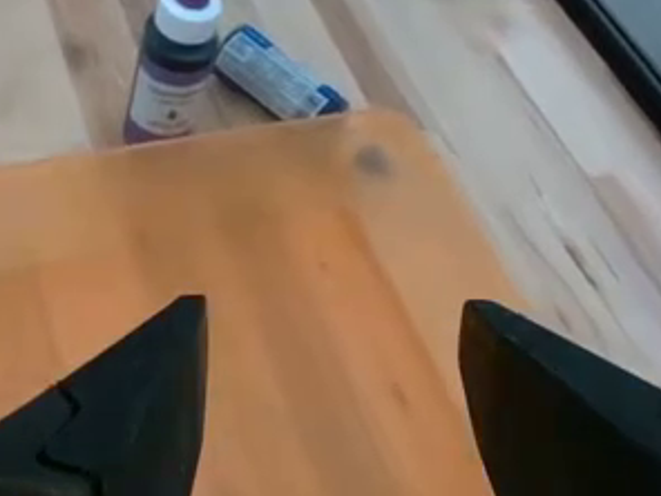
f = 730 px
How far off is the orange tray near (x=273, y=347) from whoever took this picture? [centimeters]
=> 34.4 cm.
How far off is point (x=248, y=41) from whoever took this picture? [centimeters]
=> 39.7 cm.
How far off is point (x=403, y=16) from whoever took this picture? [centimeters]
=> 51.7 cm.
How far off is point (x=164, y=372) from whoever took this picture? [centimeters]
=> 7.9 cm.
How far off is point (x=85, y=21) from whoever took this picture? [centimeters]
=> 40.9 cm.
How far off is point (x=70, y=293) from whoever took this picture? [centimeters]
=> 31.9 cm.
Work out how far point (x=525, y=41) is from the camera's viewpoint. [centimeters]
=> 55.5 cm.
